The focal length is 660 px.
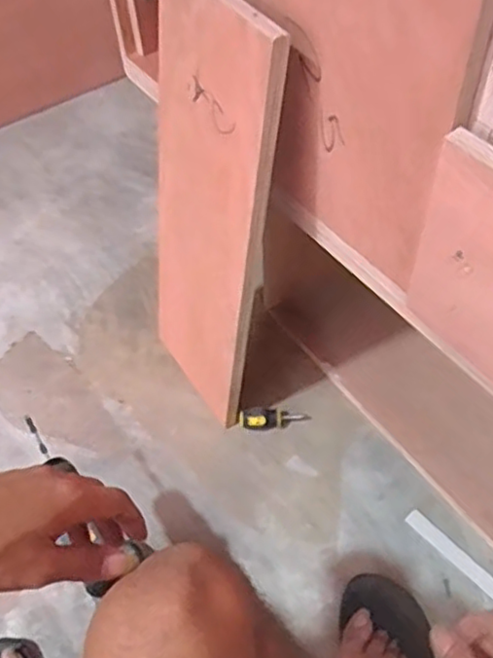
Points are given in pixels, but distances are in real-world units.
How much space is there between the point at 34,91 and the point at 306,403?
952 millimetres

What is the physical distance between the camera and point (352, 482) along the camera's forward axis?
0.915 meters

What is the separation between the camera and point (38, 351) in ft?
3.503

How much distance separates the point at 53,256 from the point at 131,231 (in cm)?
14.5

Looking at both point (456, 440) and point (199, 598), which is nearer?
point (199, 598)

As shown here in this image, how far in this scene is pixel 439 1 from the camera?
1.483 ft

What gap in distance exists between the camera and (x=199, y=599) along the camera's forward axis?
39.5 centimetres

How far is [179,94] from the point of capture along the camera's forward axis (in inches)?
28.25

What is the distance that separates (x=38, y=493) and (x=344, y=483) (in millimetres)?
593

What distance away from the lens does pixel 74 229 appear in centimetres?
123.6

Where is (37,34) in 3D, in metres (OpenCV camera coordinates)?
(-0.434, -0.610, 1.379)

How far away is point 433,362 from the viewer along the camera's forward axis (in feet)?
3.081

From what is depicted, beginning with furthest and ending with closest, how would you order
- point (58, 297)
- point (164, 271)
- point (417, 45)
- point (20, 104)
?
1. point (20, 104)
2. point (58, 297)
3. point (164, 271)
4. point (417, 45)

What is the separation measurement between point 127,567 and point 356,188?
1.355 ft

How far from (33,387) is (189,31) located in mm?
601

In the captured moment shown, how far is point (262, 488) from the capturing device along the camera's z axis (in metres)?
0.919

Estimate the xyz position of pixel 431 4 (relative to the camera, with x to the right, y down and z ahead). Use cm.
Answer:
(12.8, -22.5, 45.8)

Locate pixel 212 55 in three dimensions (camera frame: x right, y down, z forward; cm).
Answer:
(-3.3, -26.6, 64.6)

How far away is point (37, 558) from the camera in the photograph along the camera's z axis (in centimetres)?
38.5

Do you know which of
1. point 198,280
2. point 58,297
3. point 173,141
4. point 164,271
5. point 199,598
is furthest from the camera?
point 58,297

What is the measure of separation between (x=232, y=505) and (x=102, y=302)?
1.382ft

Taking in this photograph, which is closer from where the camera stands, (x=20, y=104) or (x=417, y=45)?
(x=417, y=45)
